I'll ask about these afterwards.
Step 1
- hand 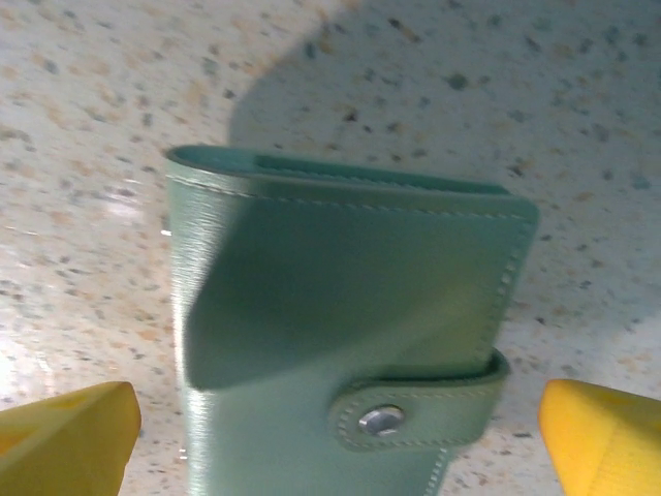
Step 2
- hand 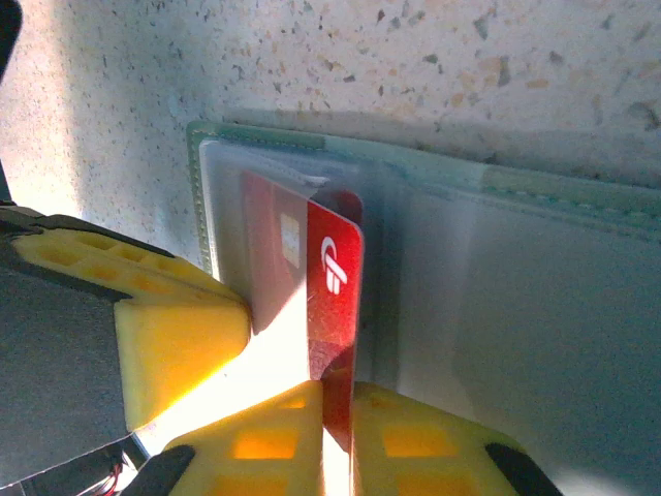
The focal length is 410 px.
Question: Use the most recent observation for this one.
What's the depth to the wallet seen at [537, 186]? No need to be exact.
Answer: Approx. 3 inches.

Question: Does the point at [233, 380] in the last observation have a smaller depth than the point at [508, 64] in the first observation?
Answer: No.

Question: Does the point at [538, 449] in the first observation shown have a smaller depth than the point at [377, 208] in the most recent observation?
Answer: No.

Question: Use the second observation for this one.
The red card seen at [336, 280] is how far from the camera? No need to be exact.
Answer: Approx. 3 inches.

